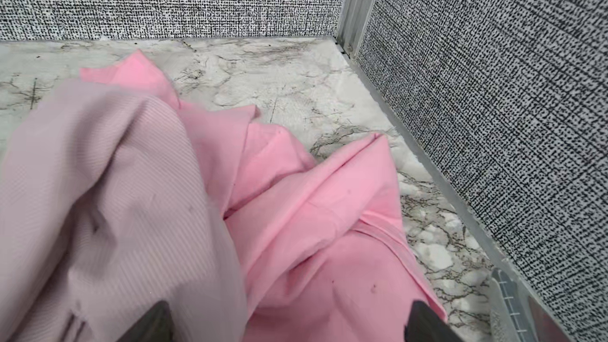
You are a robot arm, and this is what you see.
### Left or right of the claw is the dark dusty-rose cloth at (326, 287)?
For the dark dusty-rose cloth at (326, 287), it's right.

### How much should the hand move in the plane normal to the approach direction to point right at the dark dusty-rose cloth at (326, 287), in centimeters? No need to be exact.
Shift 2 centimeters right and 6 centimeters down.

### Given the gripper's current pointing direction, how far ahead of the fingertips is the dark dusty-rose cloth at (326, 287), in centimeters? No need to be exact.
6 centimeters in the pointing direction.

